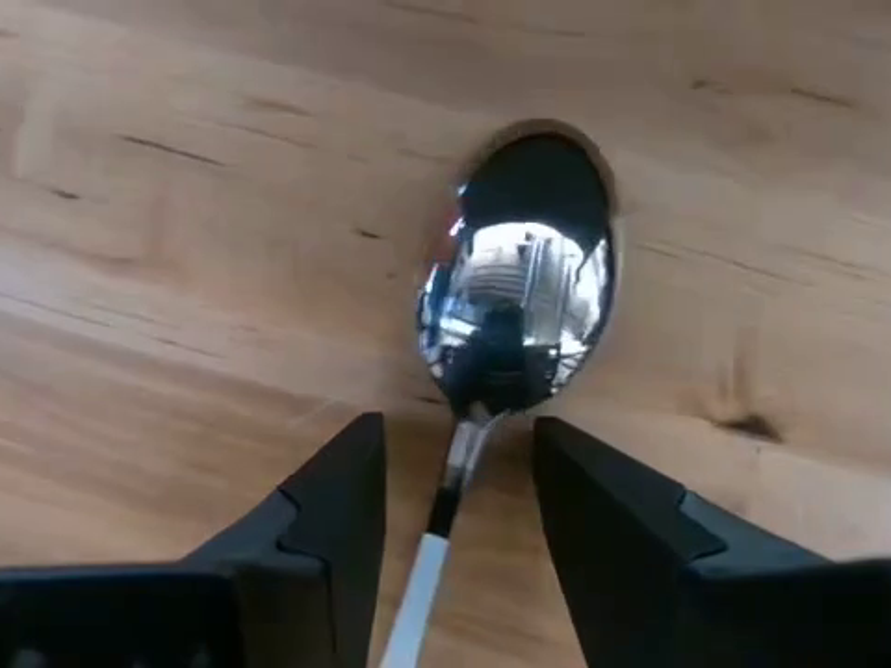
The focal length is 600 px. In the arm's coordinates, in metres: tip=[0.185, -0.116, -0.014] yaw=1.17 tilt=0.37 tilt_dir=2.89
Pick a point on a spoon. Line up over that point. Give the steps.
Spoon: pixel (520, 288)
Going straight down, the gripper lands at: (476, 435)
Gap right in the picture ≈ 0.007 m
Gap up in the picture ≈ 0.026 m
Picture right, in the arm's axes = (cos(yaw), sin(yaw)) = (cos(1.17), sin(1.17)) = (0.390, 0.921)
Picture up, in the arm's axes = (-sin(yaw), cos(yaw)) = (-0.921, 0.390)
Move = gap right * picture right + gap up * picture up = 0.007 * (0.390, 0.921) + 0.026 * (-0.921, 0.390) = (-0.021, 0.017) m
Target = tip + move = (0.185, -0.116) + (-0.021, 0.017) = (0.164, -0.099) m
Distance to move = sqrt((-0.021)^2 + 0.017^2) = 0.027 m
Lined up before moving (within 0.02 m)? 0.027 >= 0.02, so no
